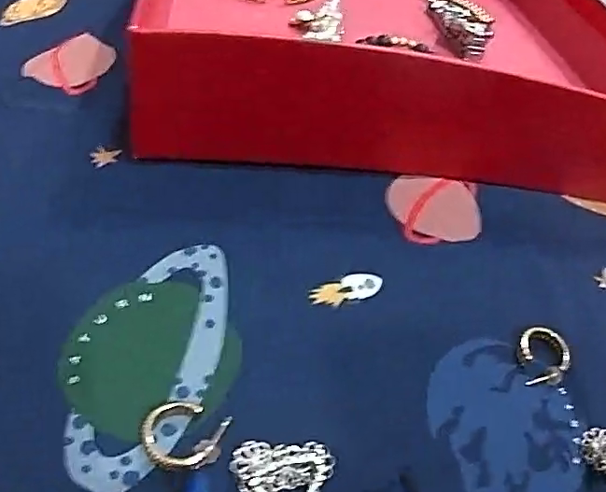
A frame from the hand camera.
Q1. Find the distance between the surface at (447, 189) and the camera.
A: 9.8 cm
B: 20.7 cm
A1. B

Q2. Depth estimate for the surface at (82, 112), please.
A: 20.7 cm
B: 10.3 cm
C: 41.7 cm
D: 5.1 cm
A2. A

Q3. For this photo, is the surface at (228, 481) or the surface at (288, 57) closer to the camera?
A: the surface at (288, 57)
B: the surface at (228, 481)
A3. B

Q4. The surface at (285, 489): less than 5 cm from camera?
A: No
B: Yes
A4. A

Q5. Please report the distance between the lens and the surface at (61, 387).
A: 6.6 cm
B: 3.3 cm
C: 26.1 cm
D: 13.1 cm
A5. D

Q6. How far into the scene is the surface at (307, 167), counting from the camera?
A: 9.8 cm
B: 4.8 cm
C: 20.2 cm
A6. C

